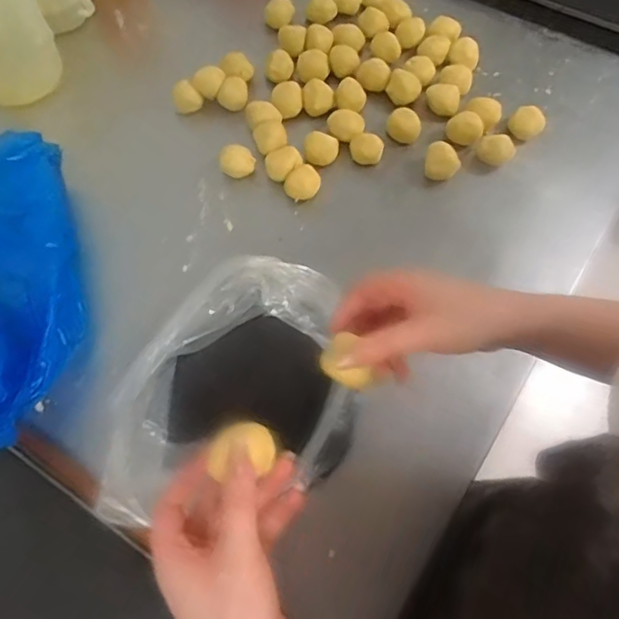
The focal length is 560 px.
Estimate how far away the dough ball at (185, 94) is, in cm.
71.4
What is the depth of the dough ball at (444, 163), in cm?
68.1
